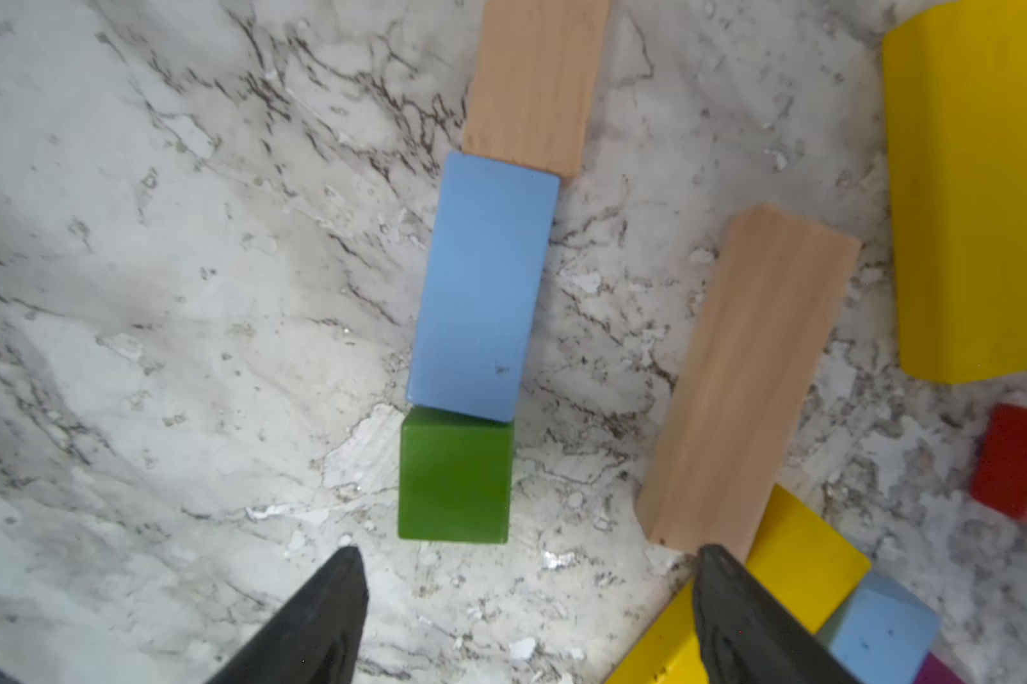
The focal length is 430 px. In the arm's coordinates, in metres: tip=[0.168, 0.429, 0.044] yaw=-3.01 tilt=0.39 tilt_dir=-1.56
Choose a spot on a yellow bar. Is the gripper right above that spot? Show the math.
Yellow bar: at (965, 56)
Where the gripper would land: (516, 523)
Offset right in the picture ≈ 0.111 m
Offset up in the picture ≈ 0.114 m
Picture right, in the arm's axes = (cos(yaw), sin(yaw)) = (cos(-3.01), sin(-3.01)) = (-0.991, -0.131)
Picture up, in the arm's axes = (-sin(yaw), cos(yaw)) = (0.131, -0.991)
Move = offset right * picture right + offset up * picture up = 0.111 * (-0.991, -0.131) + 0.114 * (0.131, -0.991) = (-0.095, -0.128) m
Goal = tip + move = (0.168, 0.429) + (-0.095, -0.128) = (0.073, 0.301) m
Distance to move = sqrt((-0.095)^2 + (-0.128)^2) = 0.159 m
Lined up (within 0.02 m)? 0.159 >= 0.02, so no
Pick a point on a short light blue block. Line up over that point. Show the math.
Short light blue block: at (496, 198)
Where the gripper would land: (516, 523)
Offset right in the picture ≈ -0.005 m
Offset up in the picture ≈ 0.080 m
Picture right, in the arm's axes = (cos(yaw), sin(yaw)) = (cos(-3.01), sin(-3.01)) = (-0.991, -0.131)
Picture up, in the arm's axes = (-sin(yaw), cos(yaw)) = (0.131, -0.991)
Move = offset right * picture right + offset up * picture up = -0.005 * (-0.991, -0.131) + 0.080 * (0.131, -0.991) = (0.015, -0.079) m
Goal = tip + move = (0.168, 0.429) + (0.015, -0.079) = (0.183, 0.350) m
Distance to move = sqrt(0.015^2 + (-0.079)^2) = 0.080 m
Lined up before moving (within 0.02 m)? 0.080 >= 0.02, so no
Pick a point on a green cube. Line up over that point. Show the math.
Green cube: at (458, 451)
Where the gripper would land: (516, 523)
Offset right in the picture ≈ -0.016 m
Offset up in the picture ≈ 0.019 m
Picture right, in the arm's axes = (cos(yaw), sin(yaw)) = (cos(-3.01), sin(-3.01)) = (-0.991, -0.131)
Picture up, in the arm's axes = (-sin(yaw), cos(yaw)) = (0.131, -0.991)
Move = offset right * picture right + offset up * picture up = -0.016 * (-0.991, -0.131) + 0.019 * (0.131, -0.991) = (0.018, -0.017) m
Goal = tip + move = (0.168, 0.429) + (0.018, -0.017) = (0.186, 0.412) m
Distance to move = sqrt(0.018^2 + (-0.017)^2) = 0.025 m
Lined up before moving (within 0.02 m)? 0.025 >= 0.02, so no
